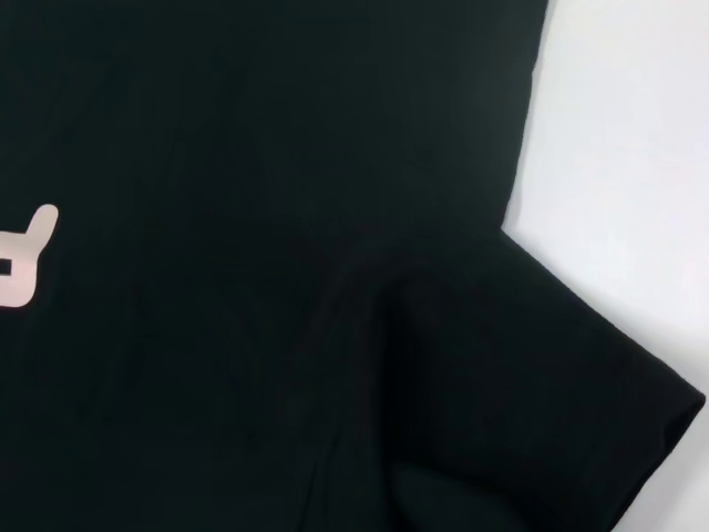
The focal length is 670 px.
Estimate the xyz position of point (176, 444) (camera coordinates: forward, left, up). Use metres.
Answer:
(0.239, 0.065, -0.062)

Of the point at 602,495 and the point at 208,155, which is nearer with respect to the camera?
the point at 602,495

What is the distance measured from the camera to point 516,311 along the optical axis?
221 mm

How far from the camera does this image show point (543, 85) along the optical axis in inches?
9.84

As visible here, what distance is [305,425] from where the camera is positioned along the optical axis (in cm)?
22.8

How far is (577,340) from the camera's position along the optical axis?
0.696 ft

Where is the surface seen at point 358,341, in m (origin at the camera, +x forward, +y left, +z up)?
(0.232, 0.001, -0.025)

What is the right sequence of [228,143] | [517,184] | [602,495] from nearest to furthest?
1. [602,495]
2. [517,184]
3. [228,143]

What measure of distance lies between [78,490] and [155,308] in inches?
2.76

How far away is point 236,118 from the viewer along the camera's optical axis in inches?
11.18

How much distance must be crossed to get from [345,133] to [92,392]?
139 mm

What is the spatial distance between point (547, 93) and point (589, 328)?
9.1 cm

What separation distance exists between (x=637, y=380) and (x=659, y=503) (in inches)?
1.36

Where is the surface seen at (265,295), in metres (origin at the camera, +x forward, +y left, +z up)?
(0.250, 0.036, -0.010)

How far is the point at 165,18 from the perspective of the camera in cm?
31.6

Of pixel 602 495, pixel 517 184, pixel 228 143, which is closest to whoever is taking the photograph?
pixel 602 495

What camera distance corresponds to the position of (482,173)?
0.244m

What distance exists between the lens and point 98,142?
0.300 meters

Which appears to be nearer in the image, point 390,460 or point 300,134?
point 390,460

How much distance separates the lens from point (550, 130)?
0.797 ft

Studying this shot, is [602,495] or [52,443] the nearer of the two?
[602,495]

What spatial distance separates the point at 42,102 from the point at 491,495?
0.265 m

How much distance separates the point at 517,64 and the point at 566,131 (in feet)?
0.115
